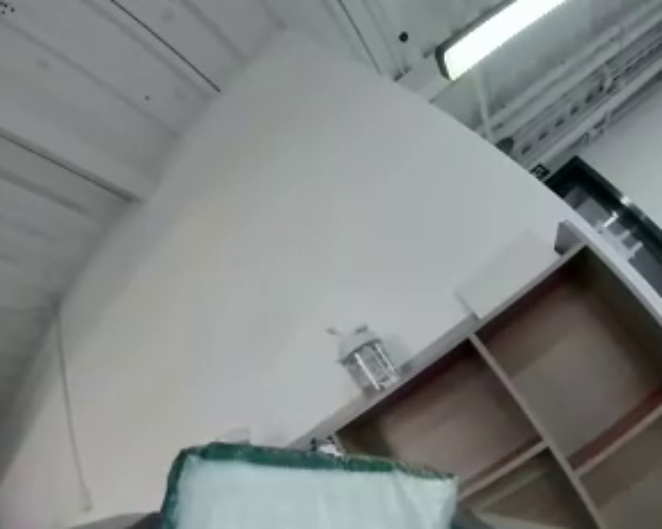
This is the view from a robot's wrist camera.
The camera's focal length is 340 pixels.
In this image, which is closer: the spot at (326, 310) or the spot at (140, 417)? I'd say the spot at (326, 310).
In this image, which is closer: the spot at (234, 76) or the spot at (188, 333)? I'd say the spot at (188, 333).
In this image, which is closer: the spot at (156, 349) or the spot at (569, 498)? I'd say the spot at (569, 498).
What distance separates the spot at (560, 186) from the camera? That's 362.6 centimeters.
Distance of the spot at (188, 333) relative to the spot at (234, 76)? It comes to 129.3 centimeters.
